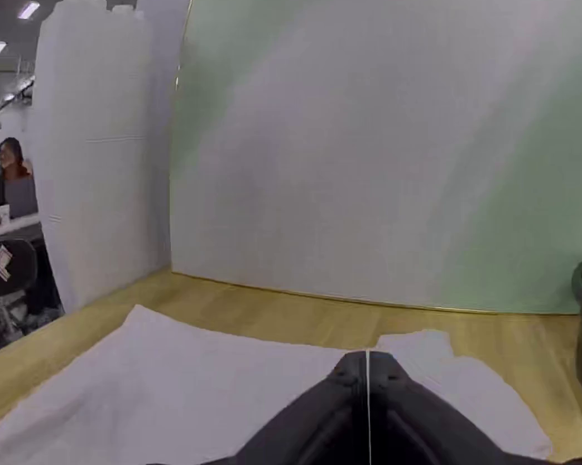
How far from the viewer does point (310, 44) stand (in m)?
0.59

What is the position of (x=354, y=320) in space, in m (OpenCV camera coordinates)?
(0.111, 0.161, 0.556)

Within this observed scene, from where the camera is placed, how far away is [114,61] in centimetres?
62.0

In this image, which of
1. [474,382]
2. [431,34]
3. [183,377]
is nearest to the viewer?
[474,382]

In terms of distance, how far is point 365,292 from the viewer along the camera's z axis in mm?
608

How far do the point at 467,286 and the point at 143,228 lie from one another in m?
0.77

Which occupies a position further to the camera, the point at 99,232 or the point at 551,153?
the point at 99,232

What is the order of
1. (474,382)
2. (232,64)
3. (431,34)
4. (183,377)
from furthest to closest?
1. (232,64)
2. (431,34)
3. (183,377)
4. (474,382)

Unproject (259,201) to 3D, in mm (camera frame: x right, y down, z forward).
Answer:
(-68, -65, 677)

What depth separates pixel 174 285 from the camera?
742mm

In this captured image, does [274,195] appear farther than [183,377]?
Yes

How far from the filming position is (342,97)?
1.889ft

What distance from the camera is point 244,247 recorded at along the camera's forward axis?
2.326 feet

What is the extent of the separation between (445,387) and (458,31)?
2.025 ft

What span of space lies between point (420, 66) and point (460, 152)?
7.23 inches

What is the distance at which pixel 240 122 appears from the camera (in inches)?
26.55

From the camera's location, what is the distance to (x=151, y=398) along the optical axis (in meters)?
0.36

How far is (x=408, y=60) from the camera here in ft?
1.68

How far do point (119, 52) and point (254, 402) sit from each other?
30.43 inches

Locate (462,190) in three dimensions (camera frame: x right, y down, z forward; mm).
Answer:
(304, -74, 506)

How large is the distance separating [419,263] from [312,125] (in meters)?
0.34

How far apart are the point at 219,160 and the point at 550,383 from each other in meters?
0.75

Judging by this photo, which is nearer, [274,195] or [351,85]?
[351,85]
